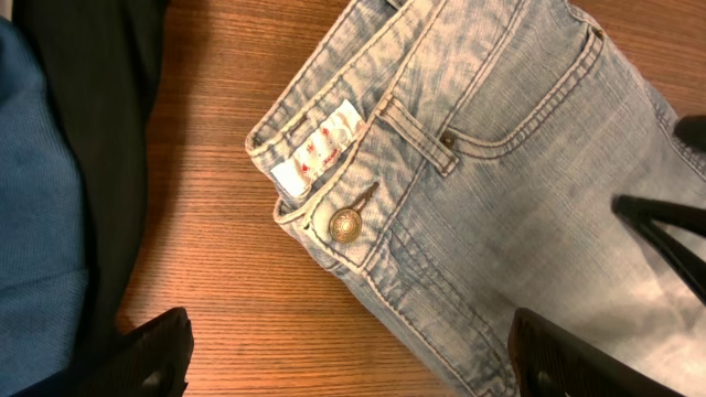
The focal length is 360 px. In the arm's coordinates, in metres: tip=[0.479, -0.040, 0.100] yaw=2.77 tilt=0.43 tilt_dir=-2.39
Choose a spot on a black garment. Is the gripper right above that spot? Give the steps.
Black garment: pixel (94, 39)
Spot straight below the gripper: (317, 254)
Error right in the picture ≈ -0.094 m
Error up in the picture ≈ 0.094 m
Picture right, in the arm's axes = (cos(yaw), sin(yaw)) = (cos(2.77), sin(2.77)) = (-0.932, 0.363)
Picture up, in the arm's axes = (-sin(yaw), cos(yaw)) = (-0.363, -0.932)
Move = error right * picture right + error up * picture up = -0.094 * (-0.932, 0.363) + 0.094 * (-0.363, -0.932) = (0.053, -0.122) m
Goal = tip + move = (0.479, -0.040) + (0.053, -0.122) = (0.532, -0.162) m
Distance to move = sqrt(0.053^2 + (-0.122)^2) = 0.133 m
Lined up (within 0.02 m)? 0.133 >= 0.02, so no
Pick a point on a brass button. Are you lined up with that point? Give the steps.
Brass button: pixel (346, 222)
Spot straight below the gripper: (317, 254)
Error right in the picture ≈ 0.014 m
Error up in the picture ≈ 0.016 m
Picture right, in the arm's axes = (cos(yaw), sin(yaw)) = (cos(2.77), sin(2.77)) = (-0.932, 0.363)
Picture up, in the arm's axes = (-sin(yaw), cos(yaw)) = (-0.363, -0.932)
Move = error right * picture right + error up * picture up = 0.014 * (-0.932, 0.363) + 0.016 * (-0.363, -0.932) = (-0.019, -0.010) m
Goal = tip + move = (0.479, -0.040) + (-0.019, -0.010) = (0.460, -0.050) m
Distance to move = sqrt((-0.019)^2 + (-0.010)^2) = 0.021 m
Lined up (within 0.02 m)? 0.021 >= 0.02, so no
